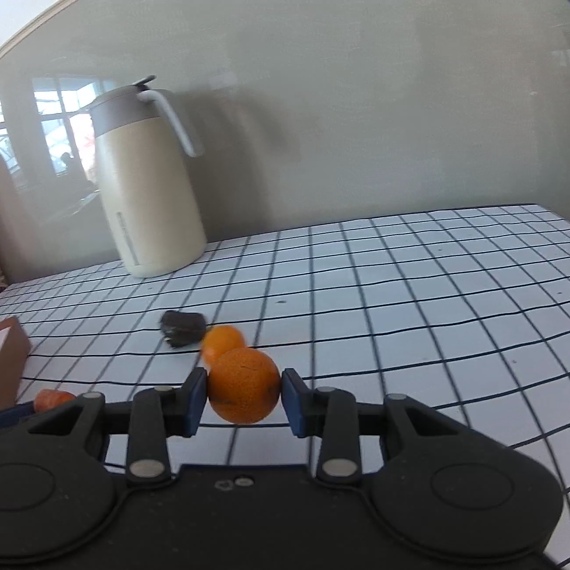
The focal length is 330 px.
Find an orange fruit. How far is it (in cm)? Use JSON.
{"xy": [244, 379], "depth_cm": 13.0}
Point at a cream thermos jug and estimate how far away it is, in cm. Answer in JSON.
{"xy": [148, 202], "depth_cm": 40.6}
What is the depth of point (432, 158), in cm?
42.1
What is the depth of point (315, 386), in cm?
21.1
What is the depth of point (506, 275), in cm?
25.0
